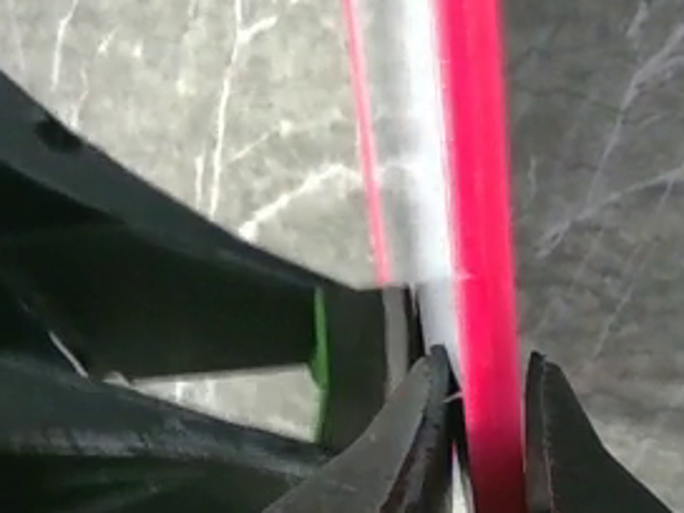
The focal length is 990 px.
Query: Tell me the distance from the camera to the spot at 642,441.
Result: 343 mm.
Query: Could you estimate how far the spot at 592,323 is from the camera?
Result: 346 mm.
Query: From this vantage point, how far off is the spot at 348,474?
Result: 99 mm.
